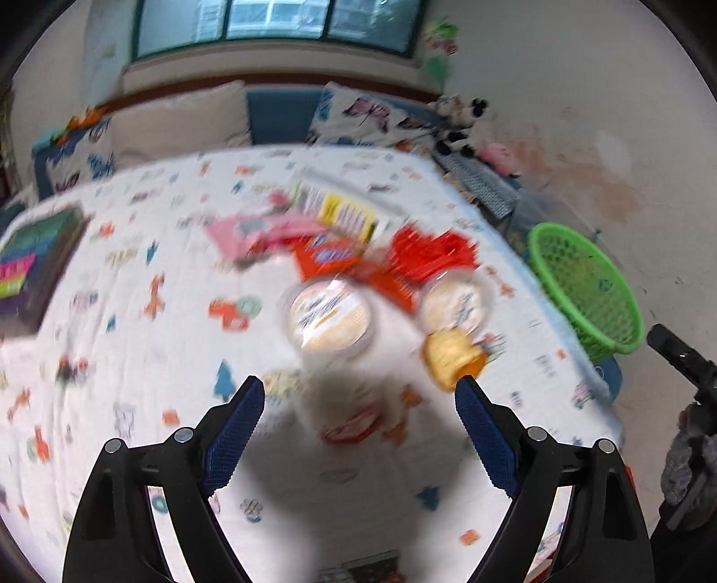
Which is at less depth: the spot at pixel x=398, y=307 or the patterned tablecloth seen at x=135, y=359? The patterned tablecloth seen at x=135, y=359.
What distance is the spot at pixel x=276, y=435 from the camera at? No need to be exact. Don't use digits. Sixteen centimetres.
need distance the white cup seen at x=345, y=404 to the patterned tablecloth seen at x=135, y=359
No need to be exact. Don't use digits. Seventeen centimetres.
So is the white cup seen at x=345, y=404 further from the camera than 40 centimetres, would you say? No.
